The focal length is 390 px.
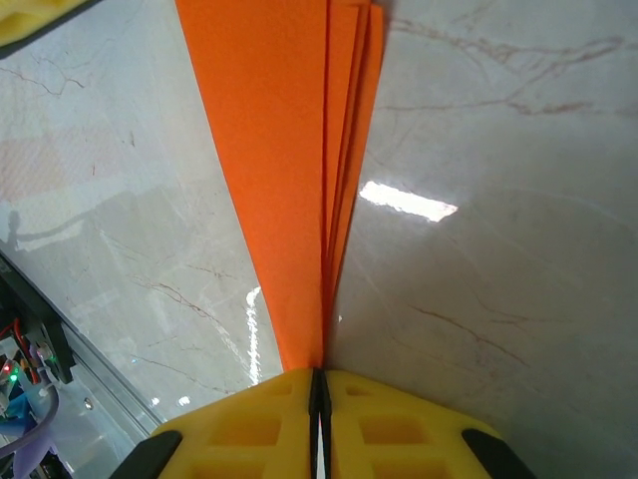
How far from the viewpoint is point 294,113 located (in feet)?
0.219

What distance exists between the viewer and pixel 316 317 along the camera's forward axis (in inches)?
3.28

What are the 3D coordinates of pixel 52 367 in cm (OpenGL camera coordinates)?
(-20.5, -9.9, -30.4)

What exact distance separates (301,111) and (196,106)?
0.106 feet

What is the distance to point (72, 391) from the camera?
0.339m

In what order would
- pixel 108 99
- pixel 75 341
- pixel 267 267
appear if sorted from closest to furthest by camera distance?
1. pixel 267 267
2. pixel 108 99
3. pixel 75 341

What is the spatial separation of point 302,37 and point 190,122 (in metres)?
0.040

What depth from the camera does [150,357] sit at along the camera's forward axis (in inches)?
6.77

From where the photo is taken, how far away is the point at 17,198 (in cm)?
21.9

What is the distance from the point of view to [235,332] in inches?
4.45

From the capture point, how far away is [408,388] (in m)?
0.077

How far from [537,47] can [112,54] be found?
100 mm

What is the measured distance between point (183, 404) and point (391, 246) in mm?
140

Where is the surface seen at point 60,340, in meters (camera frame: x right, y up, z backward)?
(-0.182, -0.071, -0.277)

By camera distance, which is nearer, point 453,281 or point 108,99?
point 453,281

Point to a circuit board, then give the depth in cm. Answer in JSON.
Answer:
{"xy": [20, 379], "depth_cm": 36.4}

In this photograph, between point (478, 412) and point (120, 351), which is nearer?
point (478, 412)

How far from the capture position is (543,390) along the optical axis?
0.191ft
